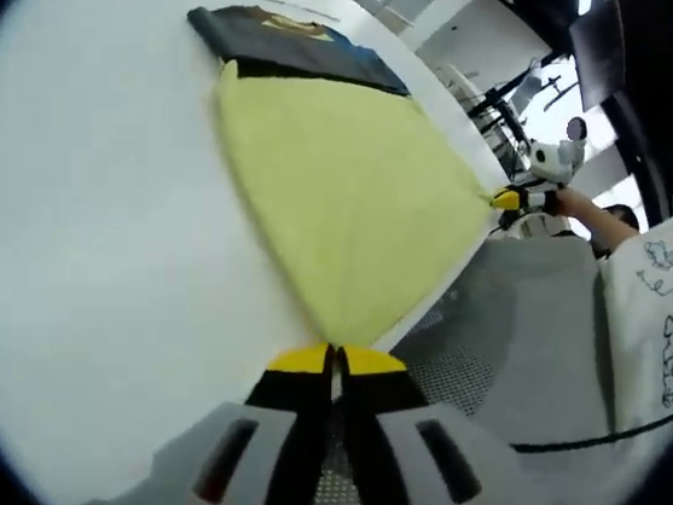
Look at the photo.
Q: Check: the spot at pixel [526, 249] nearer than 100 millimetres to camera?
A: no
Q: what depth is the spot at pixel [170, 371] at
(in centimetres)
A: 9.1 centimetres
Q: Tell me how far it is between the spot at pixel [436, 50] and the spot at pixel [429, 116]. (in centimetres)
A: 516.4 centimetres
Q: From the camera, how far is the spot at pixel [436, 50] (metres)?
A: 3.532 metres
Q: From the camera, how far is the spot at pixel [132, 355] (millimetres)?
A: 82 millimetres
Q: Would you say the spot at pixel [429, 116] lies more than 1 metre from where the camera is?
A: no
